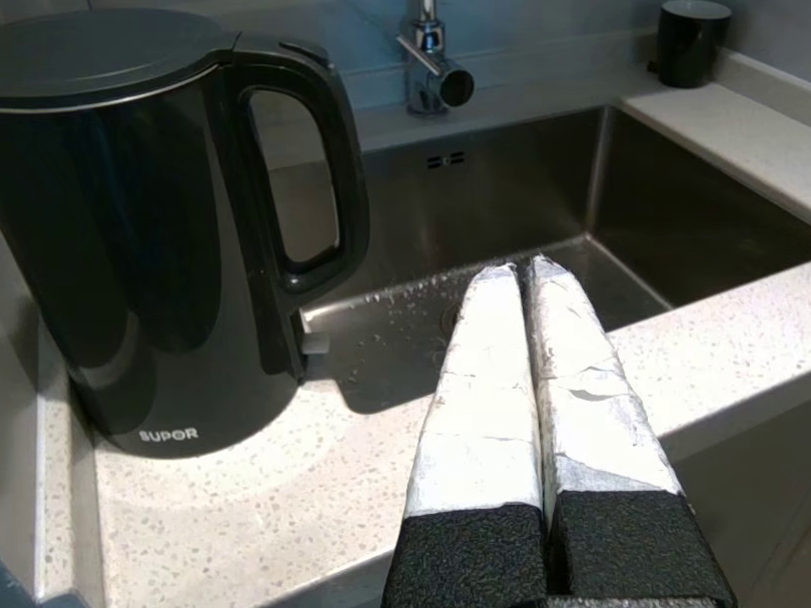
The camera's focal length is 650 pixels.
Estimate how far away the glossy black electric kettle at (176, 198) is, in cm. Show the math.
Physical size ~ 18.5 cm
Opposite edges: (25, 280), (350, 105)
Size in the image = sqrt((350 - 25)**2 + (280 - 105)**2) = 369 px
Distance from the camera = focal length * physical size / size in the image = 650 * 18.5 / 369 = 32.6 cm
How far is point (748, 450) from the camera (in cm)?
51.9
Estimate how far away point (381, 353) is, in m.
0.67
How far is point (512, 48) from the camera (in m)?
0.80
